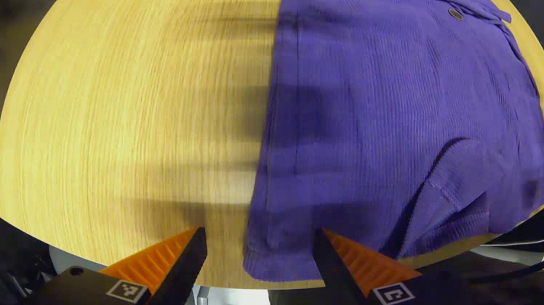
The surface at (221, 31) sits 7 inches from the camera.
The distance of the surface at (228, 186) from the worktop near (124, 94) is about 5 inches.
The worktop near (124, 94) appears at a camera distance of 7 inches.
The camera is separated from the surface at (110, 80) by 7 inches.
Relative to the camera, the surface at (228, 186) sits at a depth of 7 inches.
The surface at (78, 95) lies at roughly 7 inches from the camera.
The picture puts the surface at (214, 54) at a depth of 7 inches.
